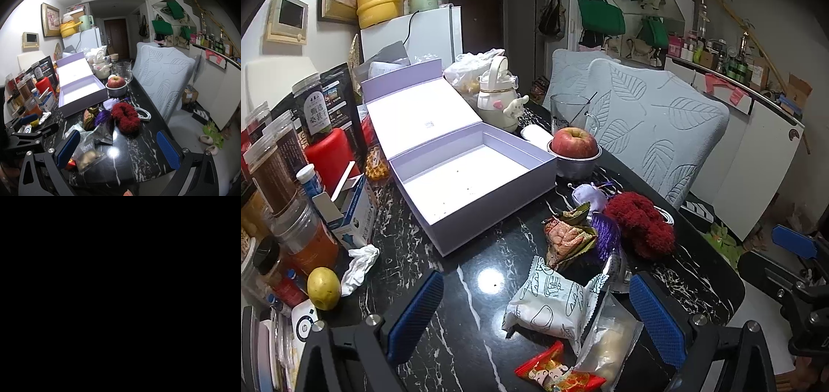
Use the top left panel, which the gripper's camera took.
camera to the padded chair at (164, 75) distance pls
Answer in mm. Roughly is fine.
433 mm
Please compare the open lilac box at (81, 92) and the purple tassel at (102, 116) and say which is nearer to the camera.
the purple tassel
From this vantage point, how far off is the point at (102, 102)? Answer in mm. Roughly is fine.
411 mm
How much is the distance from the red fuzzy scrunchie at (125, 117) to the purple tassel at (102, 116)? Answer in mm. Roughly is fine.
69 mm
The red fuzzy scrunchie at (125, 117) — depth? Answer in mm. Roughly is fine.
262 mm
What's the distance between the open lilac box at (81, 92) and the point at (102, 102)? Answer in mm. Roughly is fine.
176 mm
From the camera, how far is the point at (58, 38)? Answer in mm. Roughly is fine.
848 mm
